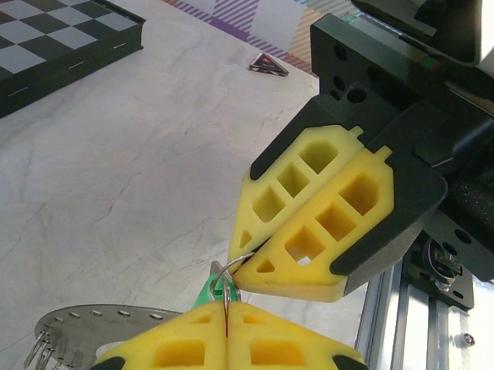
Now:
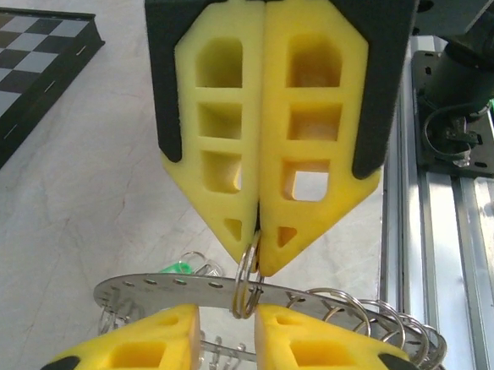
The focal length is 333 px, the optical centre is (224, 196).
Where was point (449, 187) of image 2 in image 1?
[426, 306]
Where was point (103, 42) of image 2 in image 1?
[141, 47]
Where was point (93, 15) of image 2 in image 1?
[143, 20]
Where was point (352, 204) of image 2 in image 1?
moved
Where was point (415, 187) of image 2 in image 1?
[396, 294]
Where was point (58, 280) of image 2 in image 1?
[9, 266]
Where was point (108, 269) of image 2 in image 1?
[70, 273]
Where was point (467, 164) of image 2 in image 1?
[446, 289]
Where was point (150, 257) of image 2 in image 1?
[121, 276]
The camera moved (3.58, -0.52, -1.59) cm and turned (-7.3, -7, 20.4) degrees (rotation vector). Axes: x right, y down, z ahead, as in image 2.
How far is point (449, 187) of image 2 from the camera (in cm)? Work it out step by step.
Same point in image 1: (426, 306)
Lens distortion: small
Without the rotation = (426, 306) rotated by (7.3, 7, -20.4) degrees = (502, 180)
Disparity in x = 502 − 449 = 53 px
Pixels from centre = 502 − 224 = 278 px
Depth = (focal length × move right − pixels from centre × move ahead) ÷ disparity = (333 × 3.58 − 278 × (-1.59)) ÷ 53 = (1192.14 − (-442.02)) ÷ 53 = 1634.16 ÷ 53 = 30.8 cm
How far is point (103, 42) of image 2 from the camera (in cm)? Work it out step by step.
Same point in image 1: (141, 47)
Lens distortion: small
Without the rotation = (141, 47) rotated by (7.3, 7, -20.4) degrees = (124, 33)
Disparity in x = 124 − 103 = 21 px
Pixels from centre = 124 − 224 = -100 px
Depth = (focal length × move right − pixels from centre × move ahead) ÷ disparity = (333 × 3.58 − (-100) × (-1.59)) ÷ 21 = (1192.14 − 159) ÷ 21 = 1033.14 ÷ 21 = 49.2 cm
